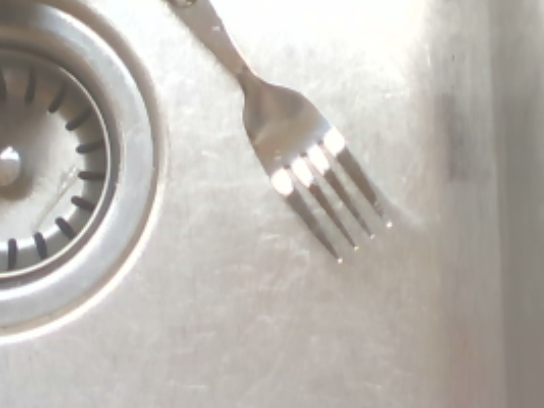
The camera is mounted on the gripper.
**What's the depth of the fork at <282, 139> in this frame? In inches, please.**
Roughly 16.3 inches.

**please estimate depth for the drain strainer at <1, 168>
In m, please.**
Roughly 0.429 metres.

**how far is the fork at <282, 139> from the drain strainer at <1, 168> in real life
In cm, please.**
Roughly 9.9 centimetres.

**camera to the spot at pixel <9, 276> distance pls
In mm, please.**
Roughly 422 millimetres.

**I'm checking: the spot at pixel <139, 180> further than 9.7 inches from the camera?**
Yes.

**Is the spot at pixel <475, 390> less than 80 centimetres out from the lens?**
Yes.

